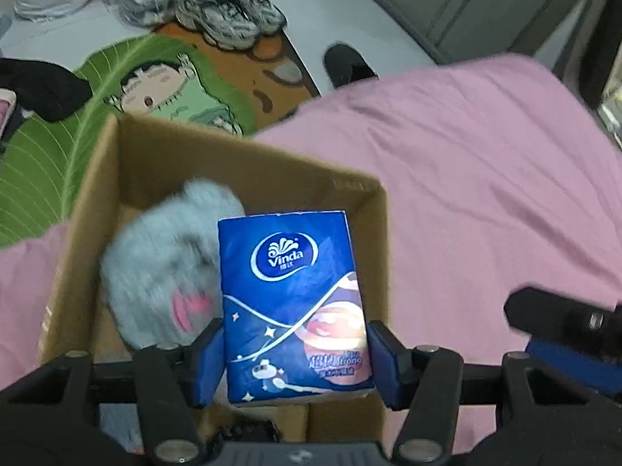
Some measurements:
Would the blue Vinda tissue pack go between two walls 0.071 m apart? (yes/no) Yes.
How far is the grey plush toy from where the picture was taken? 0.190 m.
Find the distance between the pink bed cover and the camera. 0.363 m.
